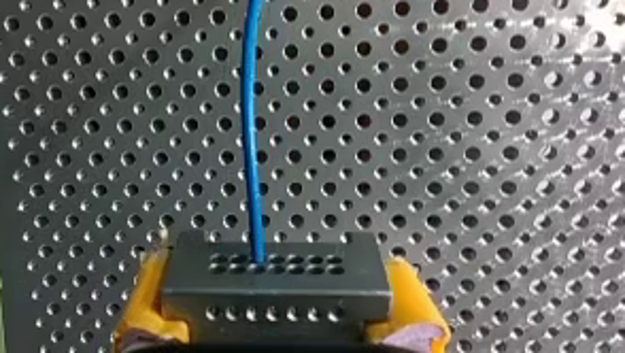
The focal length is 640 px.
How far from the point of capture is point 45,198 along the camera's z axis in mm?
386

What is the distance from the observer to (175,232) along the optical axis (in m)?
0.388

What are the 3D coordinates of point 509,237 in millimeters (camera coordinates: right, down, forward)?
(113, 35, 379)

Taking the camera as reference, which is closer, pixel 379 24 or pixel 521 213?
pixel 379 24

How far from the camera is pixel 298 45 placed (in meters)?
0.355

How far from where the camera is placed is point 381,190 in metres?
0.375

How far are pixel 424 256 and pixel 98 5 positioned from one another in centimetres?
23.7

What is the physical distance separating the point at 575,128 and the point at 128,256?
270 millimetres

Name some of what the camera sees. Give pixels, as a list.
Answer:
- blue cable (251,111)
- grey connector (273,279)

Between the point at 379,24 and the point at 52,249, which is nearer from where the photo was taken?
the point at 379,24

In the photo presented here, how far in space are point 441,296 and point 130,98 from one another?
0.219 m

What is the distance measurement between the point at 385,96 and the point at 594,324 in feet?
0.605

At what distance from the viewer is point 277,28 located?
353mm

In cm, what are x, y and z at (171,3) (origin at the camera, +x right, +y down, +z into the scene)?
(-7.8, -9.6, 35.2)

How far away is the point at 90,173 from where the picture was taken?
0.380 metres

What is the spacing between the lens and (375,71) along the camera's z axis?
357 mm

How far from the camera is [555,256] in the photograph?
38.1cm
